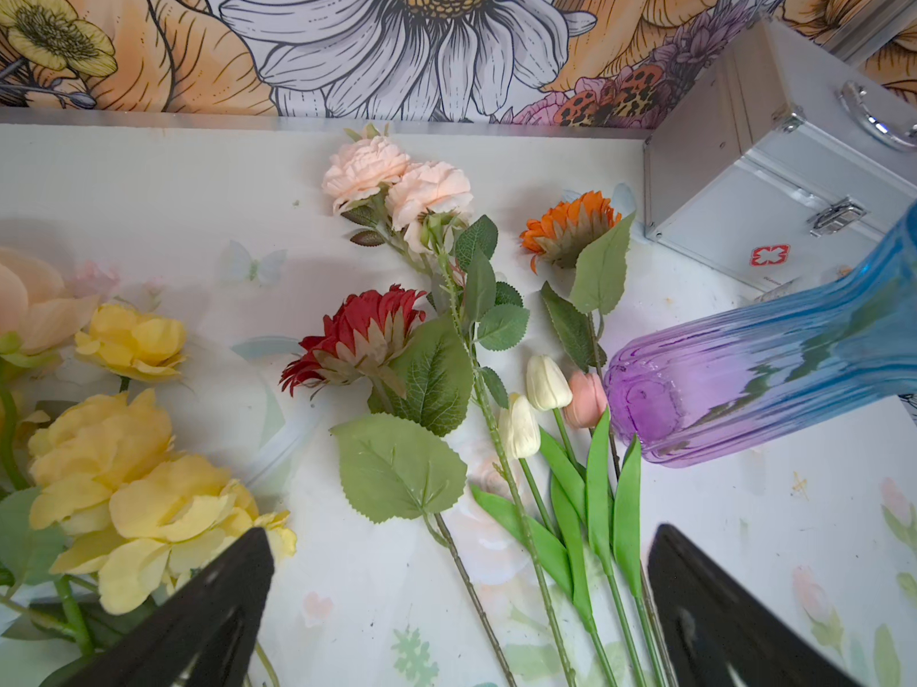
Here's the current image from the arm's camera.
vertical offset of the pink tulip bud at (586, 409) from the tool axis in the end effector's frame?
98 mm down

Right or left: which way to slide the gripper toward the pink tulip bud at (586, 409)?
Right

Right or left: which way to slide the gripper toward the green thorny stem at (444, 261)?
Left

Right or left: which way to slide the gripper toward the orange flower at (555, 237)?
Right

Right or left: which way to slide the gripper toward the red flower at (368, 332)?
Left

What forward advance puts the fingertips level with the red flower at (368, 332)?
Approx. 145 mm

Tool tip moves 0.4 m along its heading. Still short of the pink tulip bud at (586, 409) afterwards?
No

